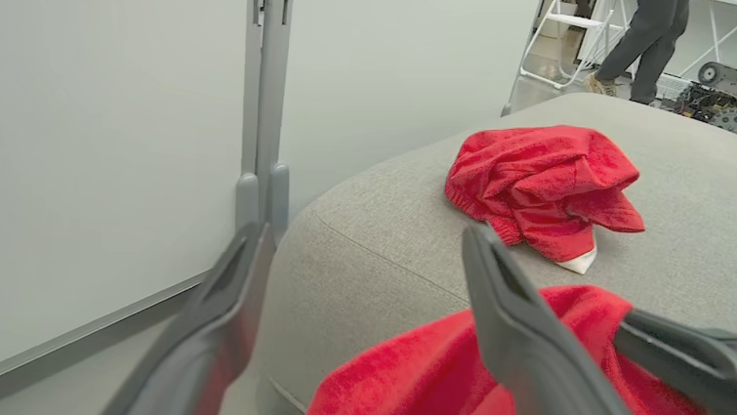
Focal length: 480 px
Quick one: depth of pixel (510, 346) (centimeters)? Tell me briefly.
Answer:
About 8.1 centimetres.
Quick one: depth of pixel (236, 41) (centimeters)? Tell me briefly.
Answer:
About 64.2 centimetres.
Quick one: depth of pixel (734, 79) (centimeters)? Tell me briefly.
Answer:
About 257.7 centimetres.
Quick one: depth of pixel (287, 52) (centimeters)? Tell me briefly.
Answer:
About 71.5 centimetres.
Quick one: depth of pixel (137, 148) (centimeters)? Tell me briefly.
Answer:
About 58.6 centimetres.
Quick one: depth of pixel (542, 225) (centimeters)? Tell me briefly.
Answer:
About 42.8 centimetres.
